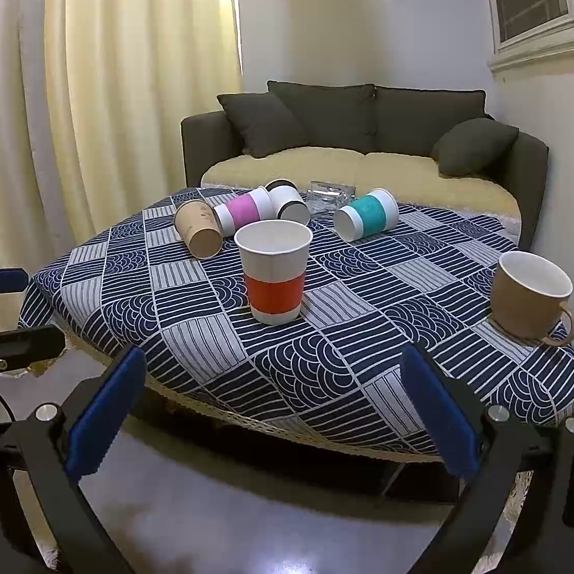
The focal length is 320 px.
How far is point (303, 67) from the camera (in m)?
1.443
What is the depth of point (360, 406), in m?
0.253
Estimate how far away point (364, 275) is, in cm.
39.7
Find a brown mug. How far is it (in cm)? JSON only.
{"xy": [530, 289], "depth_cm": 22.5}
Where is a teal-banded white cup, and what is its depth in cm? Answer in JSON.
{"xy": [375, 213], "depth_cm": 46.6}
